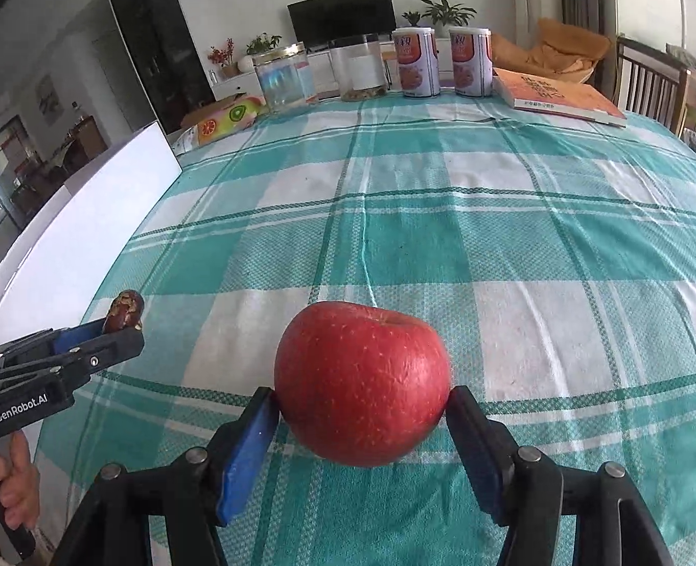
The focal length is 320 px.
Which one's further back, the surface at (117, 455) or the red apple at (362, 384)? The surface at (117, 455).
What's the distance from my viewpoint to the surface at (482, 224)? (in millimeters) Roughly 211mm from the viewpoint.
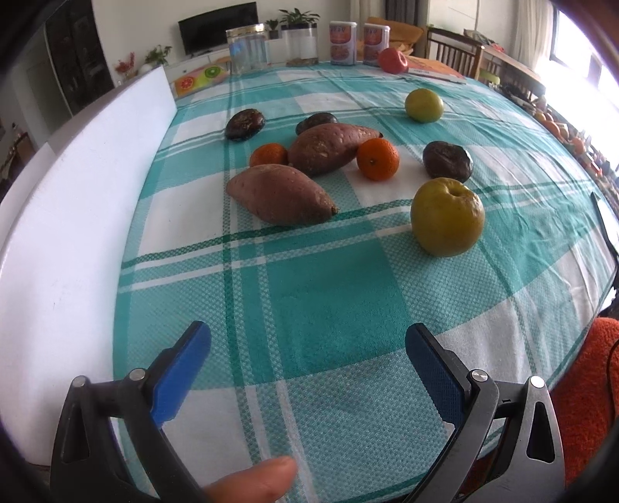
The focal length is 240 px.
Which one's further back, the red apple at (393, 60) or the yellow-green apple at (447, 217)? The red apple.
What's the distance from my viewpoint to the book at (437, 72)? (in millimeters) Roughly 395mm from the viewpoint.
